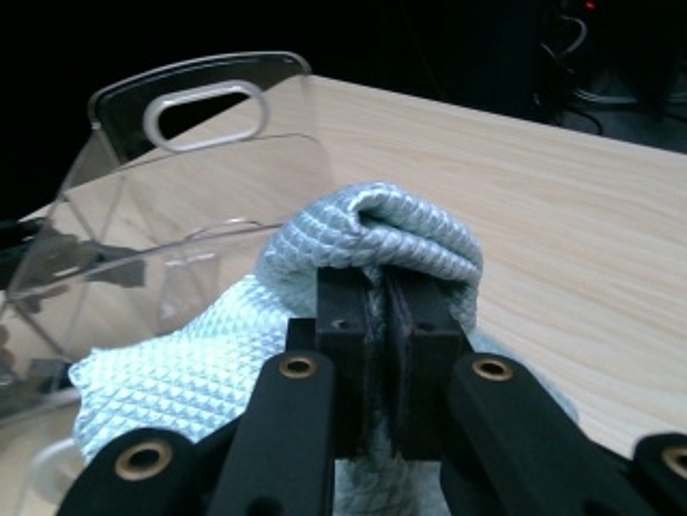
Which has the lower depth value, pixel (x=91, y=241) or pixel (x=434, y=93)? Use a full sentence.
Pixel (x=91, y=241) and pixel (x=434, y=93) differ in depth, and the closer of them is pixel (x=91, y=241).
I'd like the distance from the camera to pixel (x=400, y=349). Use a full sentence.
Pixel (x=400, y=349) is at a depth of 7.5 cm.
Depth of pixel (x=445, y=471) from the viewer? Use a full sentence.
Measured from the camera, pixel (x=445, y=471) is 7.2 cm away.
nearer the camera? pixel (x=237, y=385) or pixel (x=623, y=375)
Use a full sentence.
Looking at pixel (x=237, y=385) and pixel (x=623, y=375), what sits nearer the lens is pixel (x=237, y=385).
